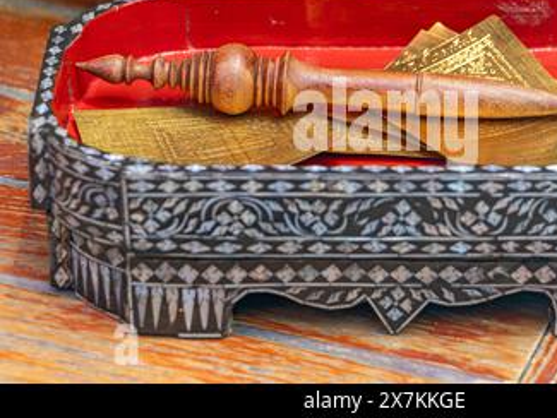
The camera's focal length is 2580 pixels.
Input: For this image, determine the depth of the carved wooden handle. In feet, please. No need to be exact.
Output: 4
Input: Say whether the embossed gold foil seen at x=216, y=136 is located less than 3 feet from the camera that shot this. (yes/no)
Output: No
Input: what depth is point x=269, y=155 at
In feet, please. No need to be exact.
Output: 4
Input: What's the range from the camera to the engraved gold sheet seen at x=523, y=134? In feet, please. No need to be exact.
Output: 4
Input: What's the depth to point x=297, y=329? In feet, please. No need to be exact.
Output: 4
